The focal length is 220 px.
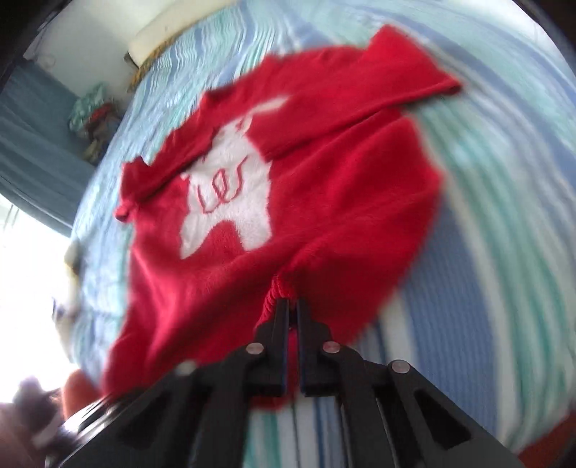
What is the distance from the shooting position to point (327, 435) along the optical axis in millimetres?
98

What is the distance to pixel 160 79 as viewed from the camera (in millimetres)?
777

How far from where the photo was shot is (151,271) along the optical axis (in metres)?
0.185

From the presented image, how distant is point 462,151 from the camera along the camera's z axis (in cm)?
12.1

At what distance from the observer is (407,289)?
114 millimetres

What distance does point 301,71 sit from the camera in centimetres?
22.5

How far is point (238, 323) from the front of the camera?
0.462ft

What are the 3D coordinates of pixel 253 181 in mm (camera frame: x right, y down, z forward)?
(-32, -55, 186)

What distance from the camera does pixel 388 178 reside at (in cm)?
13.4

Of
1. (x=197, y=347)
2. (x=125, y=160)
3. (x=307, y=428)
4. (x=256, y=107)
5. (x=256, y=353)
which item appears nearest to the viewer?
(x=256, y=353)

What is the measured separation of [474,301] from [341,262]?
3.42 inches

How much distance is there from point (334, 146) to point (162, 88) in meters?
1.054

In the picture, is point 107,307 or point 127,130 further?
point 127,130

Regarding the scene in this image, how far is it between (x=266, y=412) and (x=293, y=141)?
0.698ft

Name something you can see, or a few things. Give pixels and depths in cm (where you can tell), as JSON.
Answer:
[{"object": "white pillow", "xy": [162, 40]}, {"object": "striped sheet", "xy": [486, 216]}, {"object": "sweater", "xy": [324, 216], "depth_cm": 14.2}]

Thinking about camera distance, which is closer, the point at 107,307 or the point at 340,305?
the point at 340,305

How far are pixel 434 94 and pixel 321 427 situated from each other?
288 millimetres

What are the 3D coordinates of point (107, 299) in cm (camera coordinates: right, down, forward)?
(-31.8, 9.3, 28.0)
